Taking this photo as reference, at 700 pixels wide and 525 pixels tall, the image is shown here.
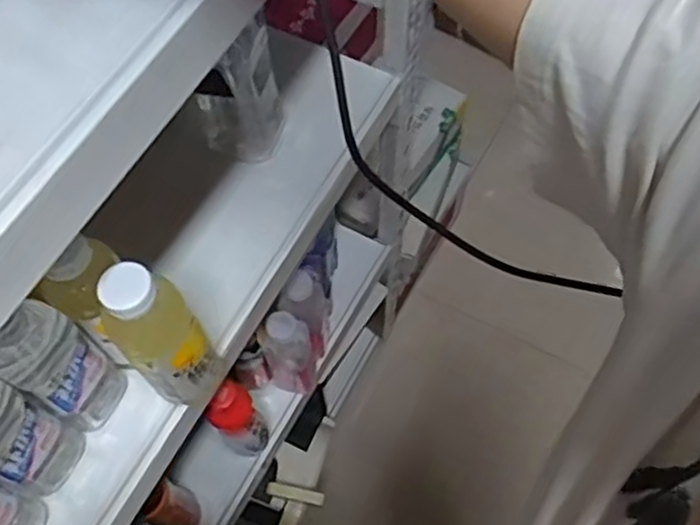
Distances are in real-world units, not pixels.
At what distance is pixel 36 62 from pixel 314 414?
1.12 meters

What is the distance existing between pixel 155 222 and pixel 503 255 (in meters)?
1.32

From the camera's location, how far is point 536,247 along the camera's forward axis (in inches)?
73.38

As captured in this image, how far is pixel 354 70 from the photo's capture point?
0.87 metres

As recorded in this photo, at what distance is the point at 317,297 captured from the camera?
101.8 cm

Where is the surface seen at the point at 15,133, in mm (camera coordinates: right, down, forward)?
(-173, -67, 365)

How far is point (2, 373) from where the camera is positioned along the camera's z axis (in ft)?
1.74

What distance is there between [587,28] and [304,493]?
3.471 ft

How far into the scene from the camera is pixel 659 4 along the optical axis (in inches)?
10.45

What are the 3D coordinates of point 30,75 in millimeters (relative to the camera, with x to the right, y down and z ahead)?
(-170, -99, 376)

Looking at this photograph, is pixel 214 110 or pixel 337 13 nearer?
pixel 214 110

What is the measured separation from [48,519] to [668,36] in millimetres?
619

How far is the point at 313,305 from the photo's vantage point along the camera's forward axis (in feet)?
3.28

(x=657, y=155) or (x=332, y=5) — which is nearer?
(x=657, y=155)

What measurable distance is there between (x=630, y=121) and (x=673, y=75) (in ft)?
0.07

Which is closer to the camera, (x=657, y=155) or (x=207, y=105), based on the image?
(x=657, y=155)

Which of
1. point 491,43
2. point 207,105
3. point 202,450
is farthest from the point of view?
point 202,450

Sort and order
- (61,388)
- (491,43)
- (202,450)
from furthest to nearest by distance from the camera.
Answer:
(202,450), (61,388), (491,43)

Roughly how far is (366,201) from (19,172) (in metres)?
0.96

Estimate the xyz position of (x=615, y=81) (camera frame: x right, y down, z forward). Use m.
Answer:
(0.101, -0.069, 0.276)

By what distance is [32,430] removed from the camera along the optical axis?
55.9 centimetres

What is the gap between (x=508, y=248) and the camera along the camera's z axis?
1.88 metres

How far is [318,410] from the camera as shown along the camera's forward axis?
55.34 inches
